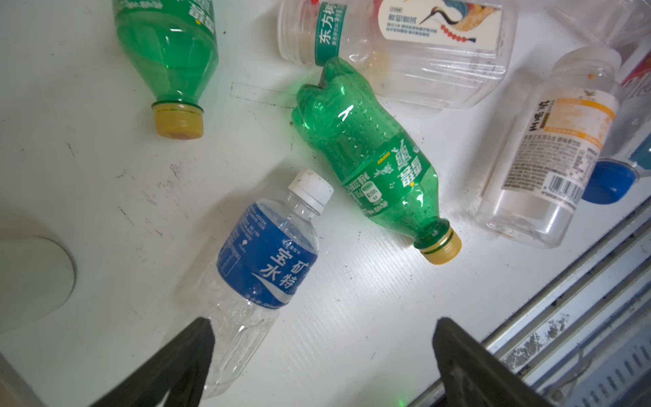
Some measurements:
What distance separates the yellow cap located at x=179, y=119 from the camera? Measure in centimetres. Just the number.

15.7

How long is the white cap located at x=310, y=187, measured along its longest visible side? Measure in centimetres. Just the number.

2.8

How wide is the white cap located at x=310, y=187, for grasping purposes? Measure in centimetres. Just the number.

2.0

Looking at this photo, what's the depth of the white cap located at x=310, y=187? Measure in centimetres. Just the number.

16.2

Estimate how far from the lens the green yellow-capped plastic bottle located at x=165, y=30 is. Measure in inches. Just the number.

5.6

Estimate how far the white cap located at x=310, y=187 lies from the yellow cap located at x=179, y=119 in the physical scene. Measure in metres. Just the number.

0.100

